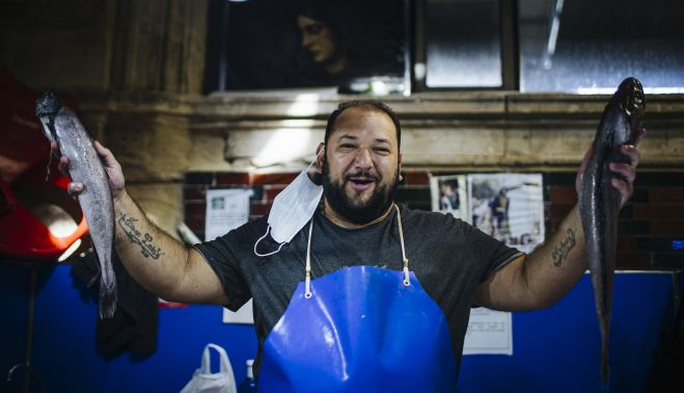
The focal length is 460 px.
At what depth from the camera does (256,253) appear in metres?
1.81

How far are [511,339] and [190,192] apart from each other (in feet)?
7.35

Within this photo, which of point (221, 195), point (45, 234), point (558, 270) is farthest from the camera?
point (221, 195)

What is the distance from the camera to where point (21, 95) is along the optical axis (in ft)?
8.96

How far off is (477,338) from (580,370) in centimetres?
56

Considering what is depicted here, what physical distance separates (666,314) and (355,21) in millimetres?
2776

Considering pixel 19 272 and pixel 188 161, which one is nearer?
pixel 19 272

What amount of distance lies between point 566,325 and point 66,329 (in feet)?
9.50

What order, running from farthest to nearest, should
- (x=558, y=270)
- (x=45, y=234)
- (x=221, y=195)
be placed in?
(x=221, y=195) → (x=45, y=234) → (x=558, y=270)

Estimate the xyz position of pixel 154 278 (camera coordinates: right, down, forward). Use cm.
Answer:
(-68, 29, 167)

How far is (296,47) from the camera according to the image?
3.55 meters

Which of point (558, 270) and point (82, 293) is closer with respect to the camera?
point (558, 270)

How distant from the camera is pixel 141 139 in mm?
3191

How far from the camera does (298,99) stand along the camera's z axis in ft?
10.4

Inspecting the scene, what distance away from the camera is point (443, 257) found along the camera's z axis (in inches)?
69.4

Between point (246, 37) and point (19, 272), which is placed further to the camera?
point (246, 37)

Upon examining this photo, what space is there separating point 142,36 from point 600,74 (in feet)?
10.8

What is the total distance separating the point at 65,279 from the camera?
2775 mm

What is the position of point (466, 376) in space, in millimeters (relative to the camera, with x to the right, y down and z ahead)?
(710, 1027, 2639)

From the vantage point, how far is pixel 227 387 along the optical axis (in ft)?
8.11

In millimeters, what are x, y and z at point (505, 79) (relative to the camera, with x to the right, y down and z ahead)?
(1180, -840, 3328)

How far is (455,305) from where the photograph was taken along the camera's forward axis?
172 cm

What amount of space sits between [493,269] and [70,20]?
3.43 metres
